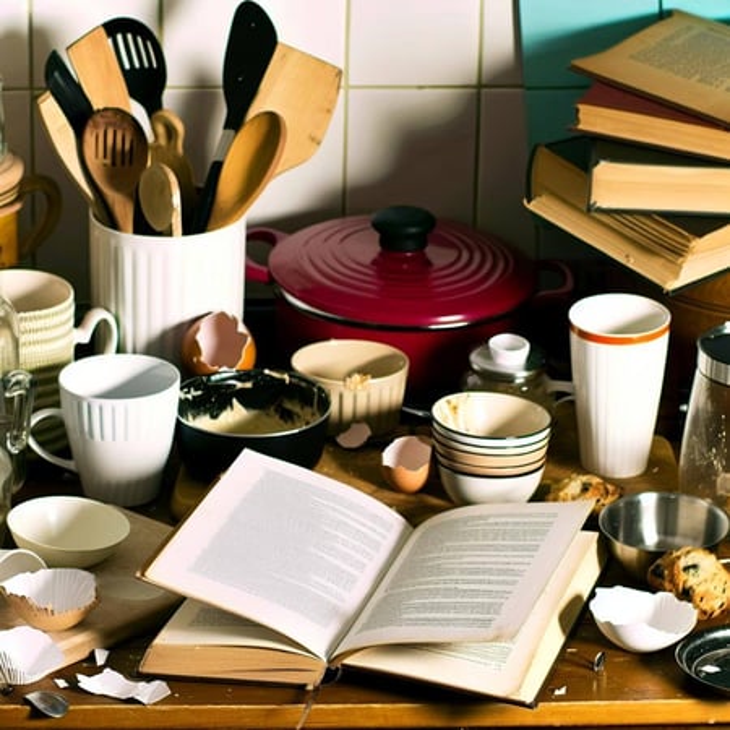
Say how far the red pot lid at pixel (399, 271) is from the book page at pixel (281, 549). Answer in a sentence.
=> Measured point to point, the red pot lid at pixel (399, 271) and the book page at pixel (281, 549) are 0.35 m apart.
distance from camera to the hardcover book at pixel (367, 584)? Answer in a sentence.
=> The hardcover book at pixel (367, 584) is at a depth of 1.86 m.
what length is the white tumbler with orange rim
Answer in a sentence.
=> At its longest, the white tumbler with orange rim measures roughly 0.14 m.
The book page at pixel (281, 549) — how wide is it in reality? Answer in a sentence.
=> The book page at pixel (281, 549) has a width of 0.17 m.
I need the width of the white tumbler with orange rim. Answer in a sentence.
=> The width across the white tumbler with orange rim works out to 0.07 m.
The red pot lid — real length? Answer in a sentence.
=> The overall length of the red pot lid works out to 0.22 m.
